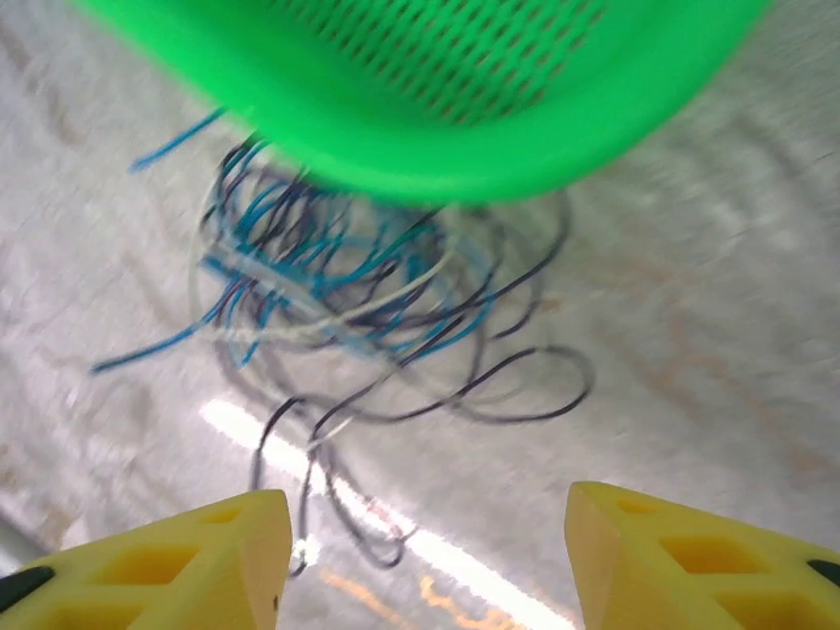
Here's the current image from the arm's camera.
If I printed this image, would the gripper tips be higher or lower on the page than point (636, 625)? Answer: In the image, the gripper tips appear higher than point (636, 625).
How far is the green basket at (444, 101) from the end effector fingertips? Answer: Around 0.159 metres to the green basket at (444, 101).
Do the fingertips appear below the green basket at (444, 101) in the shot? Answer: Yes.
